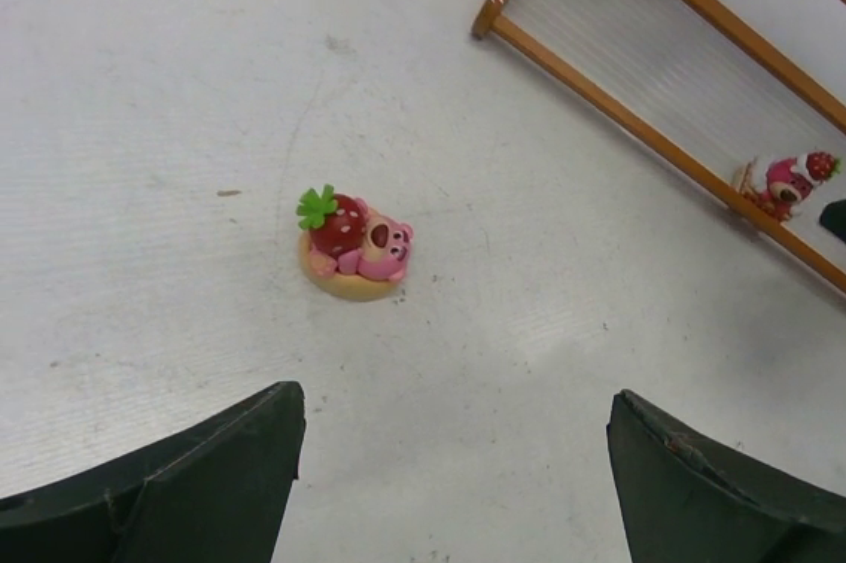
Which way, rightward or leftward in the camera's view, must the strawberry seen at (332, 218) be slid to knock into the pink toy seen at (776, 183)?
Rightward.

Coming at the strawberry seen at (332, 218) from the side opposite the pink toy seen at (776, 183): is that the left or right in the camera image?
Left.

